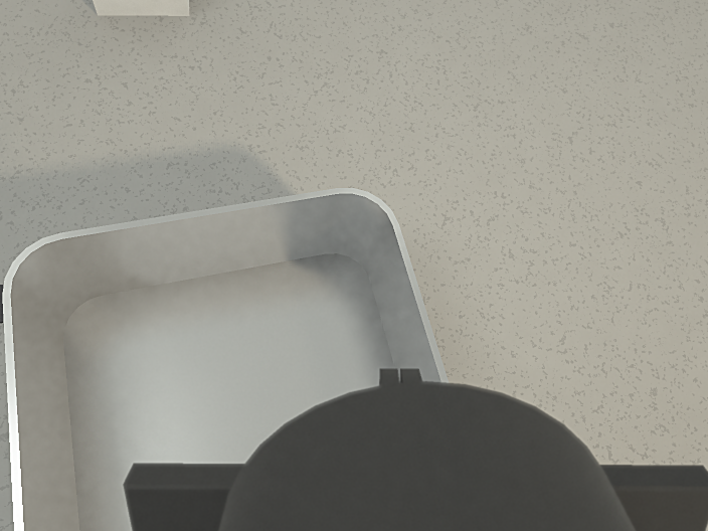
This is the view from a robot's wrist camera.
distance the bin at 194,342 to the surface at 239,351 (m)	0.028
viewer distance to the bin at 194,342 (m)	0.370
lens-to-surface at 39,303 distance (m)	0.323
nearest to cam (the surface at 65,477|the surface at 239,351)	surface at 65,477
